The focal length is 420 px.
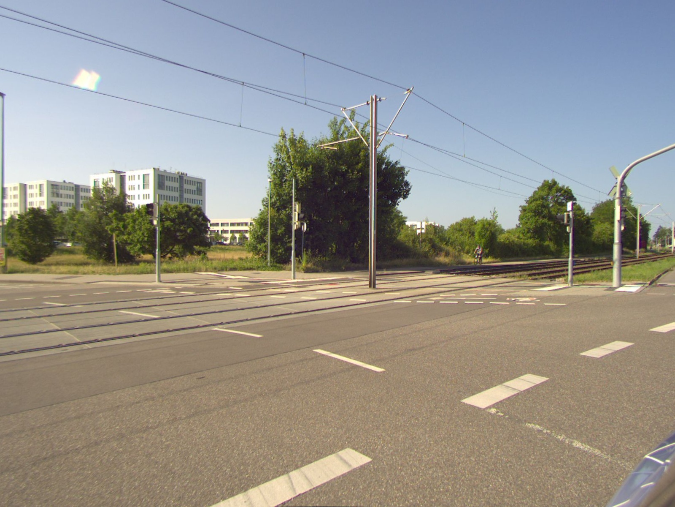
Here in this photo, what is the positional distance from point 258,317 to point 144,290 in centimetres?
681

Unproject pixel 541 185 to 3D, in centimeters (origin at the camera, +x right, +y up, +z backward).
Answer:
(3187, 1016, -6652)

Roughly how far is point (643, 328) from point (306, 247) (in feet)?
70.0

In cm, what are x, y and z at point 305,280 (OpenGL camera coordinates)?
(-145, -117, -1857)

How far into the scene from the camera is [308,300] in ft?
41.0

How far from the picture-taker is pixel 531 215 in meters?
60.2

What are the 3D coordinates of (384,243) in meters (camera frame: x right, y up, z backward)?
(3.83, 0.81, -34.45)

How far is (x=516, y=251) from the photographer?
5332 cm

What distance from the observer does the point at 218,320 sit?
359 inches

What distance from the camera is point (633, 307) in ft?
34.6

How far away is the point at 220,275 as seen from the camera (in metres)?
20.4

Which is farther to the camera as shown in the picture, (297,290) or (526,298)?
(297,290)

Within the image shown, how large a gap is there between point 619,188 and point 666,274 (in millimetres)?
9442

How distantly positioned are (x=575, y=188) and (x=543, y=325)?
217ft

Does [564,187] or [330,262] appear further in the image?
[564,187]

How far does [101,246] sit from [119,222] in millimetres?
32405

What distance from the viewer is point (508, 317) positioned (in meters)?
9.23

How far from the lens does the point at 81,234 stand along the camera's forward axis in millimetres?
66097

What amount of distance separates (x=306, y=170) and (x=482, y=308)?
64.3ft

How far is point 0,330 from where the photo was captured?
783 cm

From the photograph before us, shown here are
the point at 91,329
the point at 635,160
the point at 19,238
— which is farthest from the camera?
the point at 19,238

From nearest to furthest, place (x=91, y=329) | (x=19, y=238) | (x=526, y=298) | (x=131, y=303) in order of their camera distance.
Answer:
(x=91, y=329), (x=131, y=303), (x=526, y=298), (x=19, y=238)

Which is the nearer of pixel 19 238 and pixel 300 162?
pixel 300 162
